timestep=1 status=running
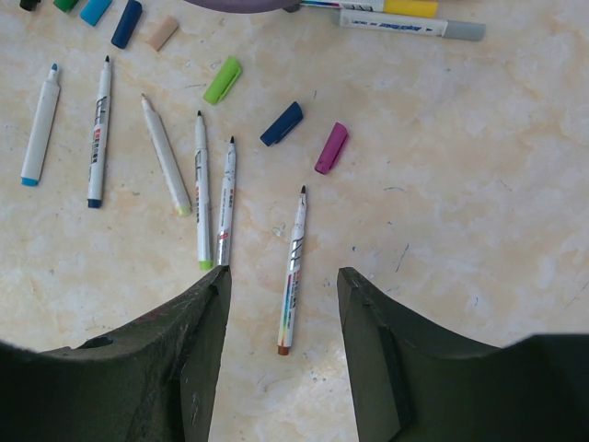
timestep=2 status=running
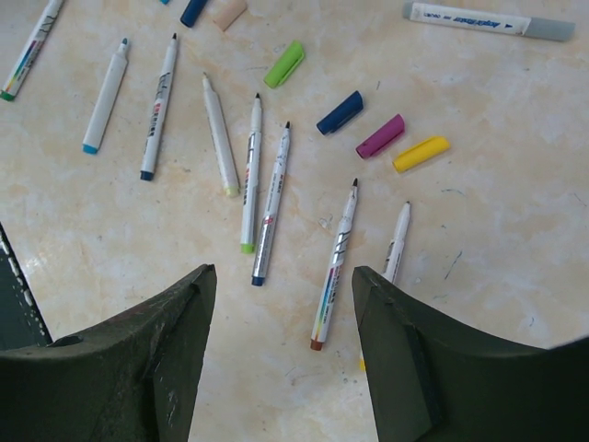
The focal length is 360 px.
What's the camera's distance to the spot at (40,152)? Depth: 342 mm.
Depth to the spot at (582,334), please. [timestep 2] I'd estimate 250 mm.
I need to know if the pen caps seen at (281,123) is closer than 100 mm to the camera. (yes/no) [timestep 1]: No.
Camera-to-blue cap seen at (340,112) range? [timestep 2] 283 mm.
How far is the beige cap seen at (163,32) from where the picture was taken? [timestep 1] It's 312 mm away.
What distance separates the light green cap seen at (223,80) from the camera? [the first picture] 301 mm.
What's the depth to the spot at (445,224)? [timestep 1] It's about 287 mm away.
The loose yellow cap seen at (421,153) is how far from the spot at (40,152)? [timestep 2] About 346 mm apart.
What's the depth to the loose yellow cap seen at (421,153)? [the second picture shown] I'd estimate 270 mm.
